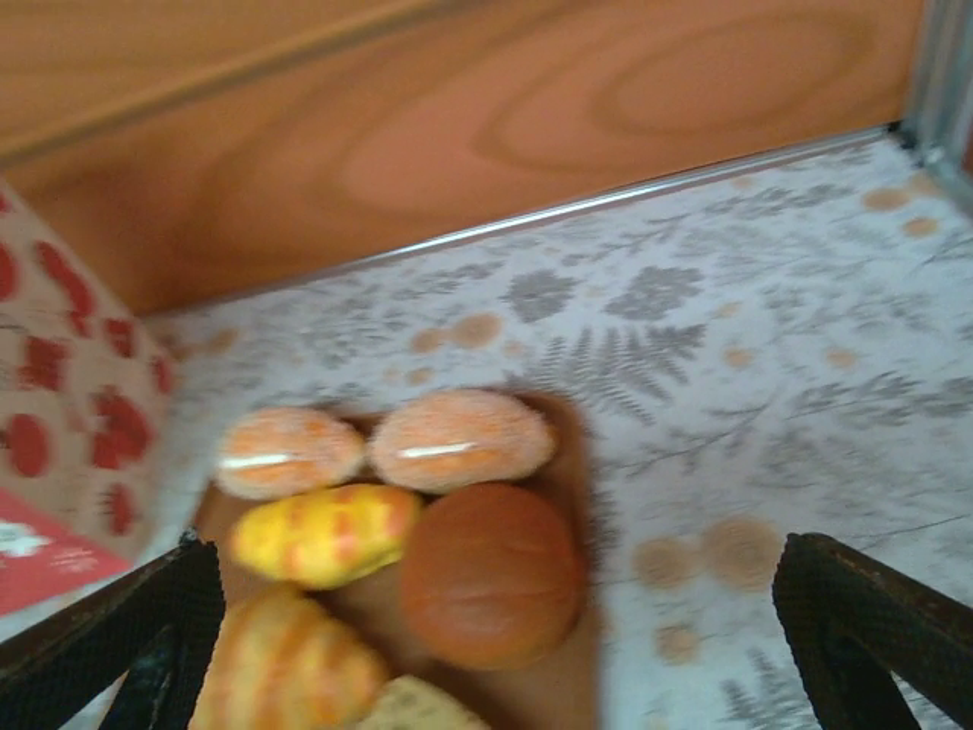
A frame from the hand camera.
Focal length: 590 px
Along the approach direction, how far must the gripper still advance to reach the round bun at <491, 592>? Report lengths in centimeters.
12.0 cm

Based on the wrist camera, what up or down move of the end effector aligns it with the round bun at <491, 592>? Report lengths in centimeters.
13.6 cm down

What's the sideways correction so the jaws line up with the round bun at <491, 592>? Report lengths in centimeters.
0.1 cm left

